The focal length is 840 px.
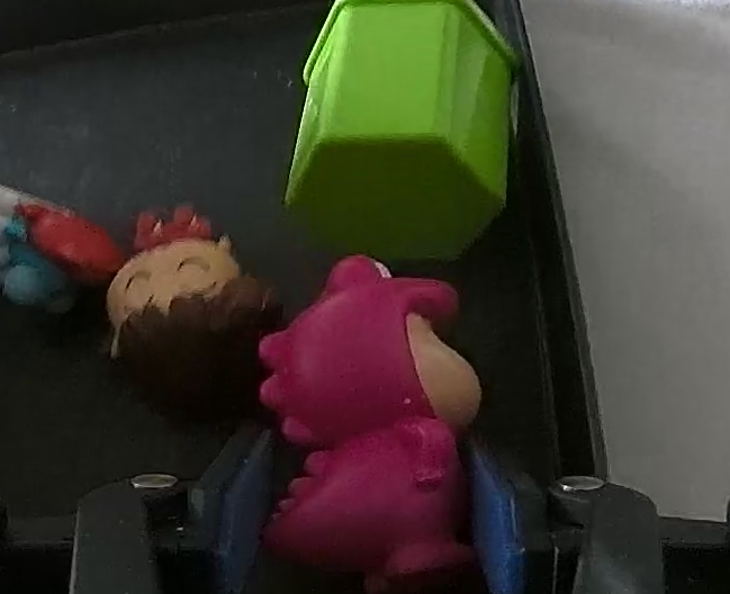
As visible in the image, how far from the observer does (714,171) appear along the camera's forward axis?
21.1cm

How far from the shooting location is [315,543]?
0.123 metres

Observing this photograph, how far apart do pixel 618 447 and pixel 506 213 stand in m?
0.073

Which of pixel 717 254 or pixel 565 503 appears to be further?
pixel 717 254

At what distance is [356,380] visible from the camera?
0.436 ft

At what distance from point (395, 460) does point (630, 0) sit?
0.212 meters

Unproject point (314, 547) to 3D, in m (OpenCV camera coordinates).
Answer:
(-0.008, 0.038, 0.123)

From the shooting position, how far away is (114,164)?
0.253m

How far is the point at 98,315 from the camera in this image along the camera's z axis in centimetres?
21.3

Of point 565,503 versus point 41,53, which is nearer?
point 565,503

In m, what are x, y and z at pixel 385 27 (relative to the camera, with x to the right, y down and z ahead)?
(0.005, -0.065, 0.195)

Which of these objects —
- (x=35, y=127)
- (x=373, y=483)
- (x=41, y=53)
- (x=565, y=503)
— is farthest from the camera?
(x=41, y=53)

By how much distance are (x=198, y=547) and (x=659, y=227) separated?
0.151m

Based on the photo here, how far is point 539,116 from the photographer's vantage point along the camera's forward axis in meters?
0.190

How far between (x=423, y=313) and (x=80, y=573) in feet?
0.264

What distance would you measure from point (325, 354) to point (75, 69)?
0.687 ft

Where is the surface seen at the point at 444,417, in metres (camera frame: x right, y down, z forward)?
(0.013, 0.019, 0.132)

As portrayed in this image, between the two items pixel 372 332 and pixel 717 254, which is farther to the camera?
pixel 717 254

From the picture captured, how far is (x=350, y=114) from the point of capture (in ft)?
0.600

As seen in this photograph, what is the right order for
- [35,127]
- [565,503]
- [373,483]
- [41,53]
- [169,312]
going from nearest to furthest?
[565,503] → [373,483] → [169,312] → [35,127] → [41,53]

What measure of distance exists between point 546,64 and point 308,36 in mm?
83

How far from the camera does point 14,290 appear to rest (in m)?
0.203

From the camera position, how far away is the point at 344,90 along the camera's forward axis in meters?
0.187
